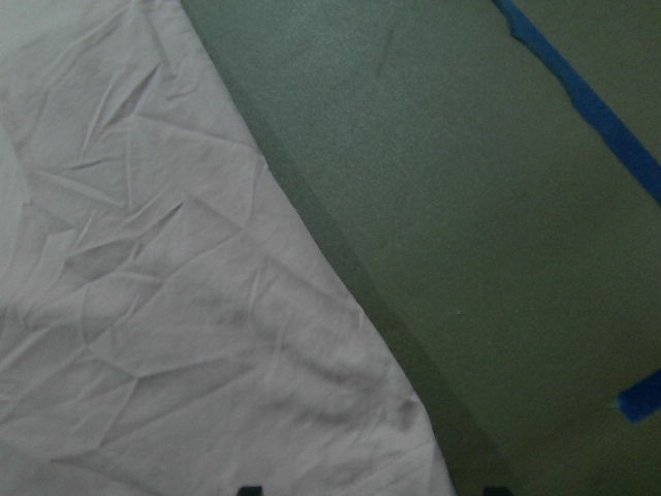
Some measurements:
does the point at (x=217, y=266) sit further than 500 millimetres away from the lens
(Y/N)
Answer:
N.
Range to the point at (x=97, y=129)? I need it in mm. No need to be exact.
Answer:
237
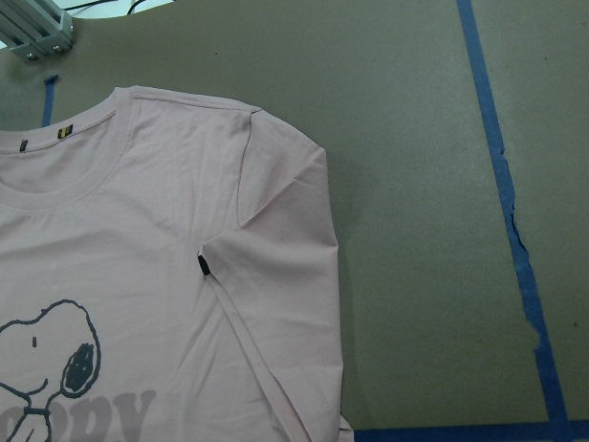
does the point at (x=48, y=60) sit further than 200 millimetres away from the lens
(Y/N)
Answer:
Y.
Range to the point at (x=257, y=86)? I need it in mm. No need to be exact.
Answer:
384
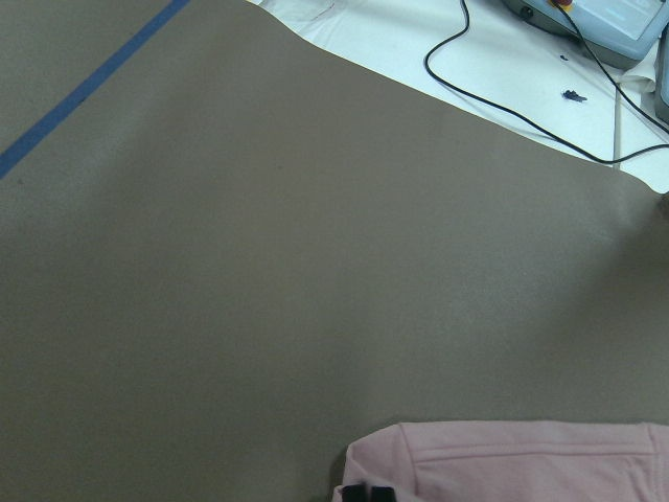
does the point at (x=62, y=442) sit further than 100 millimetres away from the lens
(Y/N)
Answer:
Y.
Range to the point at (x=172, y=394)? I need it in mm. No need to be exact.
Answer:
205
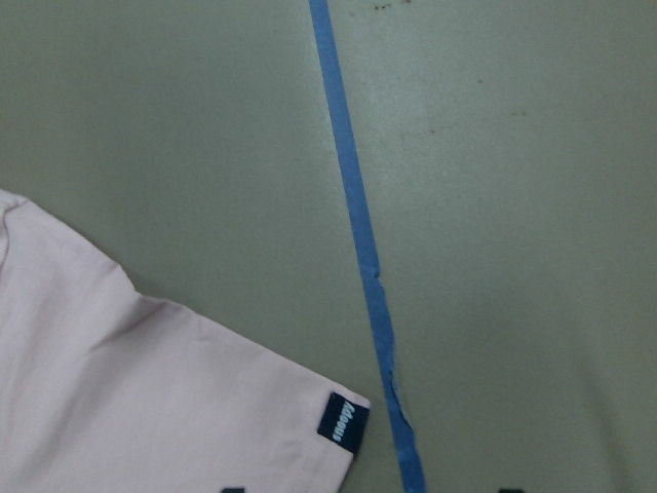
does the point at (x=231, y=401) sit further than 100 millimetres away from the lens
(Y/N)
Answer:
Y.
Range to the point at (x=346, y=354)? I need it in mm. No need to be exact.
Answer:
225
